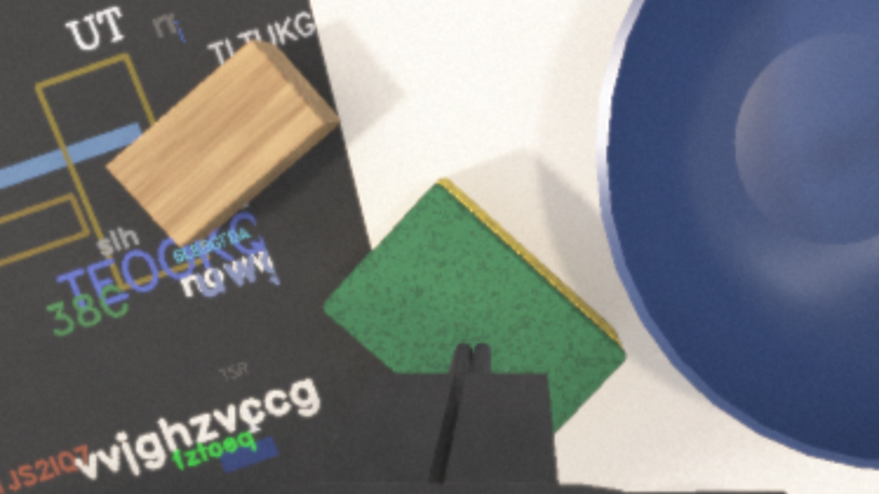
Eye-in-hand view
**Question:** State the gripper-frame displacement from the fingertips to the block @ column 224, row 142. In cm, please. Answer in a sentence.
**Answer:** I'd say 8 cm to the left, 5 cm up and 8 cm forward.

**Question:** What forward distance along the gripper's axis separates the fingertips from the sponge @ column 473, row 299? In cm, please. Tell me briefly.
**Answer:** Estimated 8 cm.

